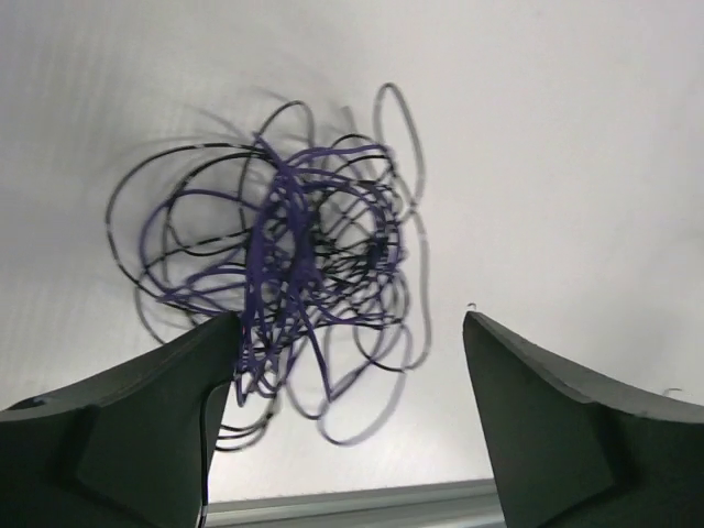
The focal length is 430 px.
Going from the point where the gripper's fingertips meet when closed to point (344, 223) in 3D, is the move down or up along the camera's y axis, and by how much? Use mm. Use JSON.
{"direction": "up", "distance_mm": 43}

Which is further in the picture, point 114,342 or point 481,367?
point 114,342

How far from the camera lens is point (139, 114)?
165 mm

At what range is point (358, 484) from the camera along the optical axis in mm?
289

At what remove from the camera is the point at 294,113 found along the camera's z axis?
190 mm

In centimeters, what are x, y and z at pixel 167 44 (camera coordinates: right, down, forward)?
(-6.4, -8.7, 16.2)

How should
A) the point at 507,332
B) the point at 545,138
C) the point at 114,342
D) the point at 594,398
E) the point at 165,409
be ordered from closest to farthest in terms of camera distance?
1. the point at 594,398
2. the point at 165,409
3. the point at 507,332
4. the point at 114,342
5. the point at 545,138

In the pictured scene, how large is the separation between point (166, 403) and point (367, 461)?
220 millimetres

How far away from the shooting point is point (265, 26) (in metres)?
0.174

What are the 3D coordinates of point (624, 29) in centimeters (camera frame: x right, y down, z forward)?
(17.9, -15.3, 26.0)

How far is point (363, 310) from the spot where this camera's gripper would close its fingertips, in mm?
92

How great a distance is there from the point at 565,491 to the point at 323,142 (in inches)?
6.53

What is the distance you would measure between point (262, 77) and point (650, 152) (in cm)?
29.6

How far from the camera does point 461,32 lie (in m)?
0.212

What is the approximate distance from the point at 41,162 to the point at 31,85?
1.02 inches

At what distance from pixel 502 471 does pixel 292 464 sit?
0.173m

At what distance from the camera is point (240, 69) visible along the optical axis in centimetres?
17.5

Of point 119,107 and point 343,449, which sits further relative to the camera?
point 343,449

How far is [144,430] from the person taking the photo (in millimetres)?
86

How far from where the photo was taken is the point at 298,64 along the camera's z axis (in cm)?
18.4

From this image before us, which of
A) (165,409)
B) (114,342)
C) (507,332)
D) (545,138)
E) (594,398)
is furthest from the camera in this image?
(545,138)

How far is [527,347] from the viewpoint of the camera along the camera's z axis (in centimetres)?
10.5

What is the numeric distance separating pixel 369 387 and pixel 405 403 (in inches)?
1.37

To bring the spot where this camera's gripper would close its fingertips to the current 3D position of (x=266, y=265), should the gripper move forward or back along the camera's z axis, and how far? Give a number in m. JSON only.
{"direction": "forward", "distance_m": 0.044}

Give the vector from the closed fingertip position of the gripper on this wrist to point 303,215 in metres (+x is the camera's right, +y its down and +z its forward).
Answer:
(-0.015, -0.044, 0.045)

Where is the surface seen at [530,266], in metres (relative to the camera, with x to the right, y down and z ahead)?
(0.131, -0.005, 0.290)

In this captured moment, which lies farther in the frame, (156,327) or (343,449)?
(343,449)
